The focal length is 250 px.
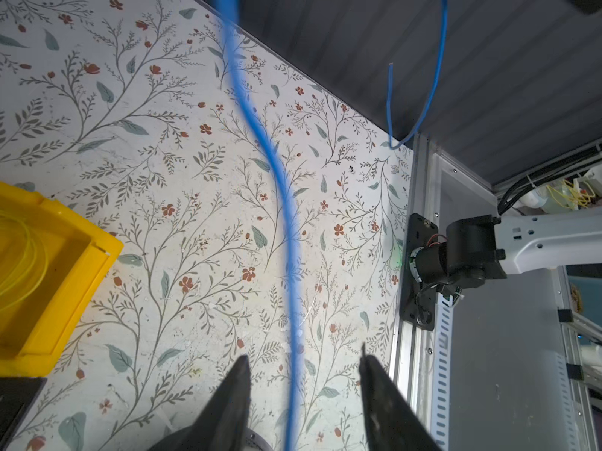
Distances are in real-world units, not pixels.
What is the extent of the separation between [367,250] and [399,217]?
0.108m

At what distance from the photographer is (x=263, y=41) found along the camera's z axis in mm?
531

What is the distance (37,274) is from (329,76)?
55.9 cm

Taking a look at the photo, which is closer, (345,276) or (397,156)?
(345,276)

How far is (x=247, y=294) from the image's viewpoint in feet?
1.094

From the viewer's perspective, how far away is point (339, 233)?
41.9 cm

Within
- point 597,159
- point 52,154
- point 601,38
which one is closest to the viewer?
point 52,154

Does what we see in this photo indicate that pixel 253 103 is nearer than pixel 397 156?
Yes

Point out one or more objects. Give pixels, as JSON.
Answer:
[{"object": "blue cable", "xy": [289, 233]}]

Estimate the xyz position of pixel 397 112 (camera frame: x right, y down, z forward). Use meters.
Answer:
(0.221, -0.240, 0.572)

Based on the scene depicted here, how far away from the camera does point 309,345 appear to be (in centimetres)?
34.6

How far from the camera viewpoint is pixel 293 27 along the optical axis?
49.1cm

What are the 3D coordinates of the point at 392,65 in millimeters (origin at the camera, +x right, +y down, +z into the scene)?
(182, -293, 494)

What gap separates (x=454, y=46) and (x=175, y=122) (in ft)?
1.560

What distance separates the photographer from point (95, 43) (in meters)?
0.348

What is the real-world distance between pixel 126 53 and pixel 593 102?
773mm

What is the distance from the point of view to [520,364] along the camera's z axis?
51.0 centimetres

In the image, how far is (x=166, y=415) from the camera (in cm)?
26.6
